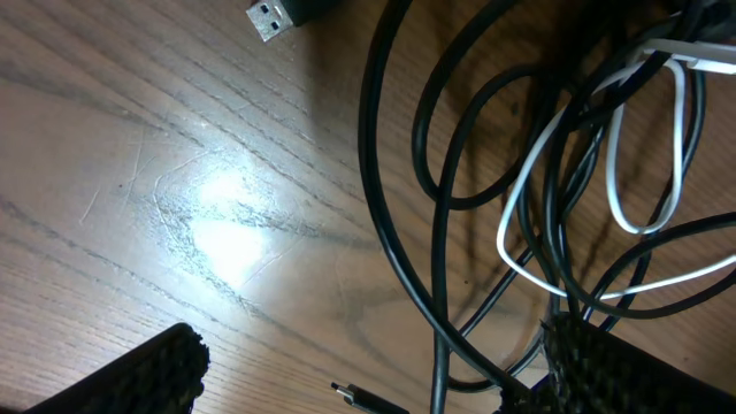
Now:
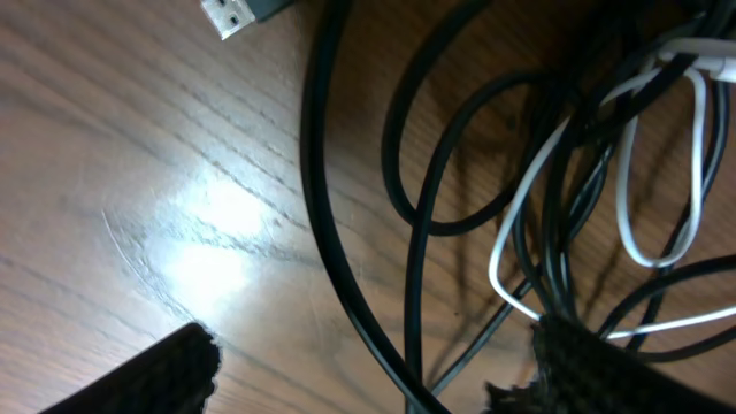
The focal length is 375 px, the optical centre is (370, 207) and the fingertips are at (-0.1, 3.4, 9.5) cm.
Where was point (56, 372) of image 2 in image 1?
[111, 342]
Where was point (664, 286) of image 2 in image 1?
[646, 250]
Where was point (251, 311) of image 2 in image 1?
[283, 283]
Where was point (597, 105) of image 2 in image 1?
[590, 94]
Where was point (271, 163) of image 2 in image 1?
[304, 151]
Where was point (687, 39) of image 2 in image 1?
[663, 40]
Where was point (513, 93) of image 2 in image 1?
[517, 85]
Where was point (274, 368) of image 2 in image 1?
[303, 335]
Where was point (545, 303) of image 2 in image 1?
[546, 269]
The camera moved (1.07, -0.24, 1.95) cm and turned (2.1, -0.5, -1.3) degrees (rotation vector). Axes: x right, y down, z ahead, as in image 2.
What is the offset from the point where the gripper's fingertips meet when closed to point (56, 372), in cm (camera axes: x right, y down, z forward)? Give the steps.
Same point in image 1: (111, 342)
Lens distortion: small
Corrected for the turn = (111, 342) rotated by (-2.1, 0.5, 1.3) degrees = (109, 351)
Disparity in x = 109 - 56 = 53 px
Pixels from centre = 109 - 370 = -261 px
Depth = (focal length × move right - pixels from centre × move ahead) / disparity = (375 × 1.07 - (-261) × 1.95) / 53 = (401.25 - (-508.95)) / 53 = 910.2 / 53 = 17.2 cm
Right of the camera ≈ -14.6 cm
Down from the camera ≈ 7.7 cm
From the fingertips = (right, down, depth) - fingertips = (-14.6, 7.7, 17.2) - (-0.1, 3.4, 9.5) = (-14.5, 4.3, 7.7) cm
Between the fingers? no
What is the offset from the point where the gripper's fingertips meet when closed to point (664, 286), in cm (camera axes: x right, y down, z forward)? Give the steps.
Same point in image 1: (646, 250)
Lens distortion: small, but the parallax is too slight for a reliable depth
Depth by eye ≈ 16.3 cm
Right of the camera = (x - centre x) × depth / focal length = (664 - 370) × 16.3 / 375 = 12.8 cm
Down from the camera = (y - centre y) × depth / focal length = (286 - 207) × 16.3 / 375 = 3.4 cm
From the fingertips = (right, down, depth) - fingertips = (12.8, 3.4, 16.3) - (-0.1, 3.4, 9.5) = (12.9, 0.0, 6.8) cm
Between the fingers? no
